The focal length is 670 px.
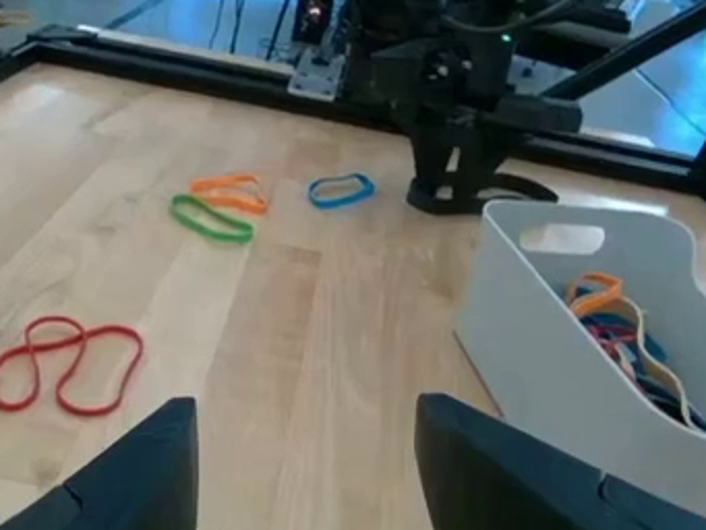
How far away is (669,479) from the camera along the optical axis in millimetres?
273

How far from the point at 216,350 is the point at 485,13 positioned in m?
0.320

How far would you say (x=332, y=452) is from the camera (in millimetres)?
318

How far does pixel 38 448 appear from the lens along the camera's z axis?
27.3cm

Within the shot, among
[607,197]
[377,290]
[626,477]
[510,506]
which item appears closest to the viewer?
[510,506]

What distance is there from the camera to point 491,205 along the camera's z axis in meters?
0.400

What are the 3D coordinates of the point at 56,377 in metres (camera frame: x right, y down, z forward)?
(-0.147, 0.056, 0.312)

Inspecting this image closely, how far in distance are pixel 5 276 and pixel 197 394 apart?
0.479 feet

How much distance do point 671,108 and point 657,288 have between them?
3.561m

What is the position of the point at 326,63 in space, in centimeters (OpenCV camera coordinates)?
(-3.5, -23.8, 81.0)

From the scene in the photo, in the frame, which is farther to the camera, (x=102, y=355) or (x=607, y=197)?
(x=607, y=197)

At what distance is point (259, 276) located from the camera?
17.07 inches

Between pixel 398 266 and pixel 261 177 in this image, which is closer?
pixel 398 266

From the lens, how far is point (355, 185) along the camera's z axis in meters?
0.589

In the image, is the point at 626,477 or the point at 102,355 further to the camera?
the point at 102,355

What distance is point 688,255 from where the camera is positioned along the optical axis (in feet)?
1.428

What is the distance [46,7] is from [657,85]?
3253 millimetres

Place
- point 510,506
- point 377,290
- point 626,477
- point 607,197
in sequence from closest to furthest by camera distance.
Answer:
point 510,506 → point 626,477 → point 377,290 → point 607,197

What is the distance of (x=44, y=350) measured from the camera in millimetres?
325

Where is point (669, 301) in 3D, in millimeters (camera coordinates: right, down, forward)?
(189, 23, 443)

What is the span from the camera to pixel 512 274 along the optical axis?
365 millimetres

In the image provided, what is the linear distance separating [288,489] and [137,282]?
0.171 metres

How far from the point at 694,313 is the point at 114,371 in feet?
1.098
